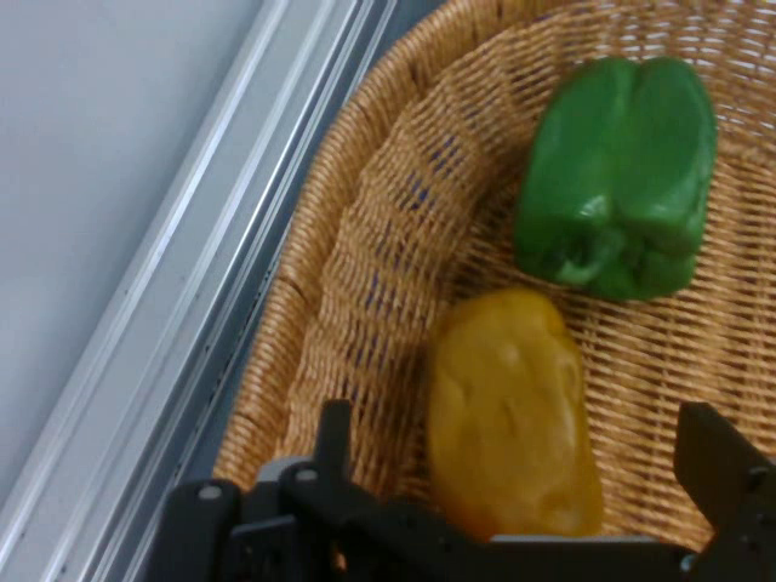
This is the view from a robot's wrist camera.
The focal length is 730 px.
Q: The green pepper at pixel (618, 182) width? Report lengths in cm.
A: 5.9 cm
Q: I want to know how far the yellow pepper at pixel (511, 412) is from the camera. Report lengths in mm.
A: 236 mm
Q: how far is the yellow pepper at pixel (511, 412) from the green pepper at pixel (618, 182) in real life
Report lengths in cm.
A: 8.4 cm
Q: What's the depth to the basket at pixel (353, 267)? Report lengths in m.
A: 0.282 m
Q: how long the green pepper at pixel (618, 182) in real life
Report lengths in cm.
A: 8.7 cm
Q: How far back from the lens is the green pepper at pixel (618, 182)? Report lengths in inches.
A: 9.6 in
